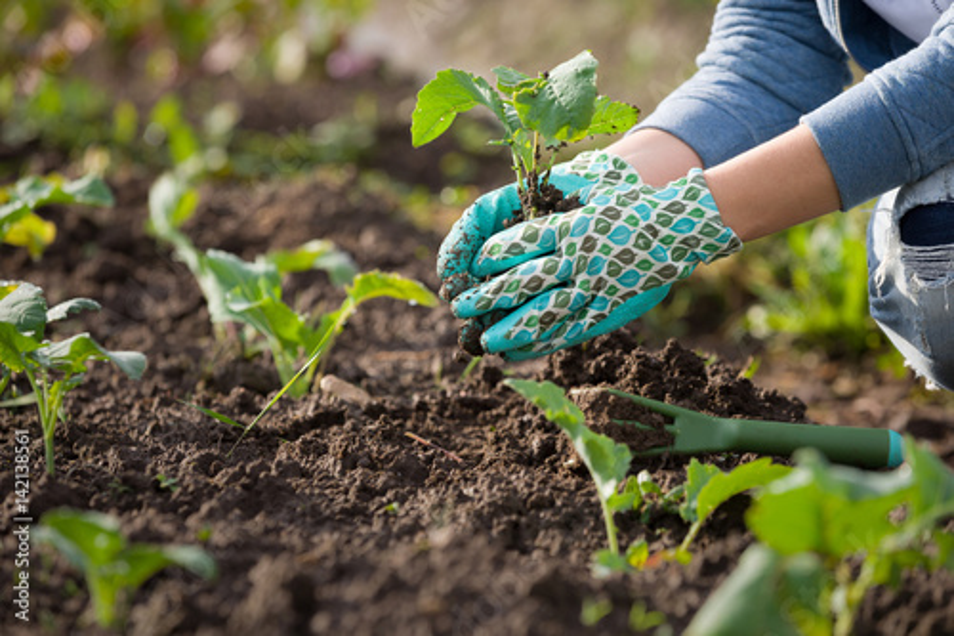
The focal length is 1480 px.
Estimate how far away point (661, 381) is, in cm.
116.1
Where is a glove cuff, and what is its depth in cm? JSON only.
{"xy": [697, 218], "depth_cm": 105.9}
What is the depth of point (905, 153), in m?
1.085
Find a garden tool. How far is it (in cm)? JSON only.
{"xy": [771, 436], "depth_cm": 104.5}
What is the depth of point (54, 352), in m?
1.051
